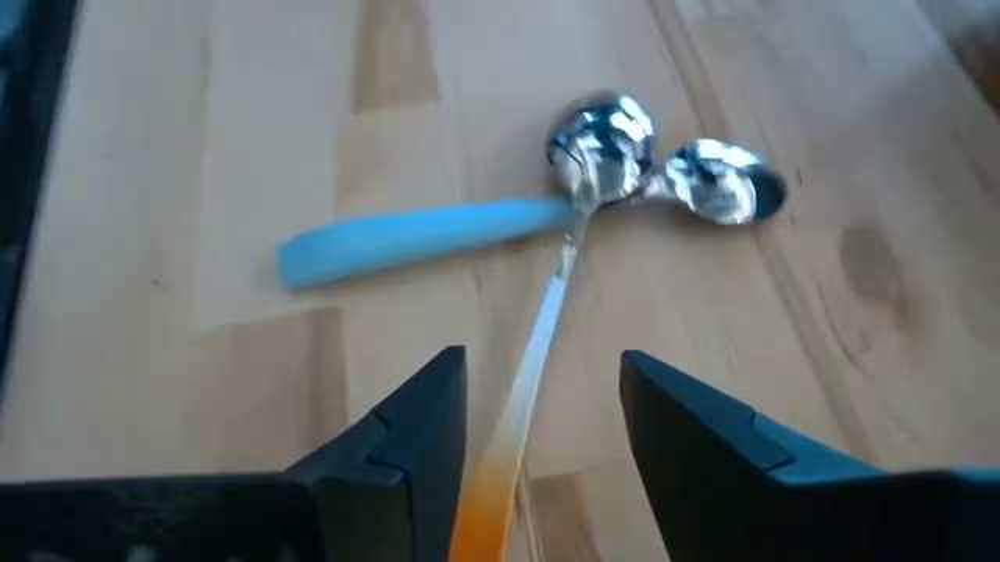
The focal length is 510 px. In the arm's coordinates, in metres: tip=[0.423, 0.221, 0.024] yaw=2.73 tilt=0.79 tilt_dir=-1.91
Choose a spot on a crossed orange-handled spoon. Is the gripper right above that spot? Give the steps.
Crossed orange-handled spoon: pixel (538, 337)
Spot straight below the gripper: (556, 395)
Offset right in the picture ≈ -0.005 m
Offset up in the picture ≈ 0.016 m
Picture right, in the arm's axes = (cos(yaw), sin(yaw)) = (cos(2.73), sin(2.73)) = (-0.916, 0.400)
Picture up, in the arm's axes = (-sin(yaw), cos(yaw)) = (-0.400, -0.916)
Move = offset right × picture right + offset up × picture up = -0.005 × (-0.916, 0.400) + 0.016 × (-0.400, -0.916) = (-0.002, -0.017) m
New position = tip + move = (0.423, 0.221) + (-0.002, -0.017) = (0.421, 0.204) m
Distance to move = √((-0.002)² + (-0.017)²) = 0.017 m
Lined up (within 0.02 m)? 0.017 < 0.02, so yes
